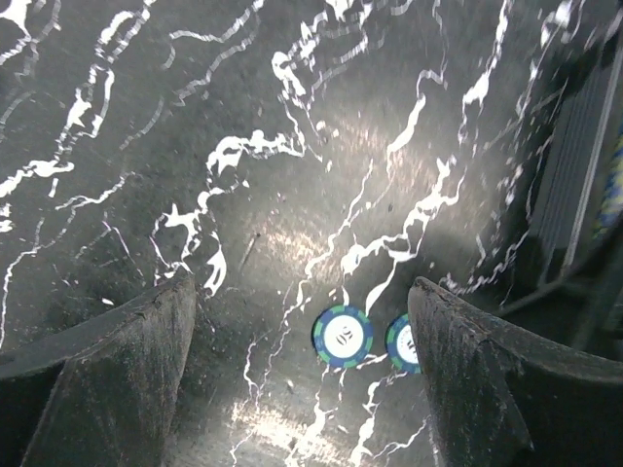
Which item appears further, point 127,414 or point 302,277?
point 302,277

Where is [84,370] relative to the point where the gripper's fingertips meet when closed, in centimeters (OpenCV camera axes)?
(-3.7, 0.6, -7.4)

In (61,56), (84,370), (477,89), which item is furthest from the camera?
(477,89)

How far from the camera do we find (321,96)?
287mm

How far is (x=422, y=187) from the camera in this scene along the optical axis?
0.975 ft

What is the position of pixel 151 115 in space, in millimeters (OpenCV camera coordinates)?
(-100, -74, 261)

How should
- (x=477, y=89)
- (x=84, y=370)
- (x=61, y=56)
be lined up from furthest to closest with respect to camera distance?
(x=477, y=89)
(x=61, y=56)
(x=84, y=370)

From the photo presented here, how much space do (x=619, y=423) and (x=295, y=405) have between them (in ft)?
0.759

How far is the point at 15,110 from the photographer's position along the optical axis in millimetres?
243

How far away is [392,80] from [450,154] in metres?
0.067

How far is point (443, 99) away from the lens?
308 mm

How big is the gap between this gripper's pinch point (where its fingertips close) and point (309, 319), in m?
0.125

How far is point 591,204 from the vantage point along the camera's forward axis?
26.6cm

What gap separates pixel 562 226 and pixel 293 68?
0.204 metres

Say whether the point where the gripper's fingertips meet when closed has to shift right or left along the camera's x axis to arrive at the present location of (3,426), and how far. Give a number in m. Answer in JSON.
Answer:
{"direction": "left", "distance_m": 0.038}

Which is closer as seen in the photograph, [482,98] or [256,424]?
[256,424]

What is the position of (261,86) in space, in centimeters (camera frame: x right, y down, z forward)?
(-3.3, -9.8, 27.8)

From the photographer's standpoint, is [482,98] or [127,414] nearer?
[127,414]

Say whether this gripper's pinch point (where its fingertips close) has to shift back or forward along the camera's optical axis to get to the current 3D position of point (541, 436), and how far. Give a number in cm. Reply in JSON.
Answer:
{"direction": "back", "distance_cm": 8.3}

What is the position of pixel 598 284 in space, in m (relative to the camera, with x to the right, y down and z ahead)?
(0.114, 0.020, 0.166)

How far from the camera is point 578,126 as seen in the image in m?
0.291

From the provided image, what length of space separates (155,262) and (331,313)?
0.373 feet

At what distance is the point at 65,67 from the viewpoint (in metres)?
0.252

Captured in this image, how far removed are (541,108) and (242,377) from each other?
297 millimetres

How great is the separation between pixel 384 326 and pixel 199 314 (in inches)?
4.73

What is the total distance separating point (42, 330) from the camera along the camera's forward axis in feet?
0.771

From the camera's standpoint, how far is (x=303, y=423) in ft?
0.858
